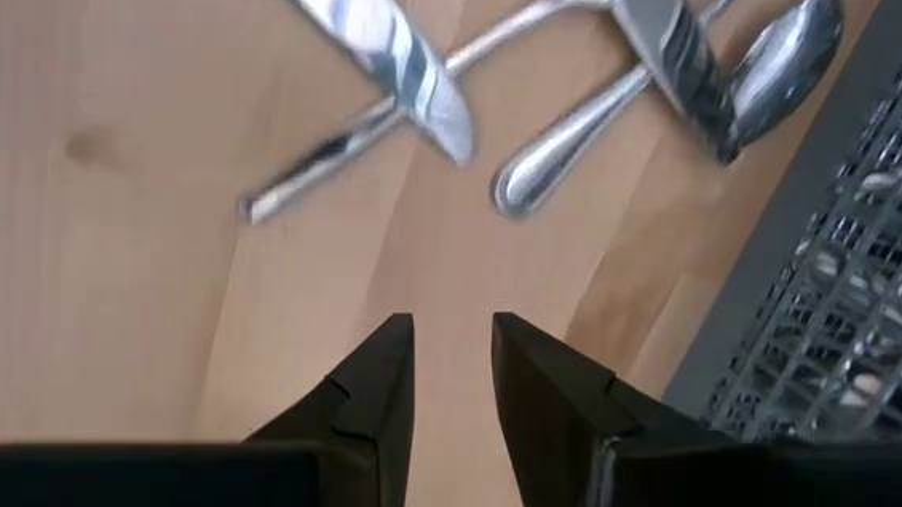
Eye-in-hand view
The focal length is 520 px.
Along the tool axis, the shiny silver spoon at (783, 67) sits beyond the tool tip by 4.1 inches.
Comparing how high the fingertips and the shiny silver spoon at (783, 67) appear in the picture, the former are lower.
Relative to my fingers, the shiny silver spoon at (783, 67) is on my right.
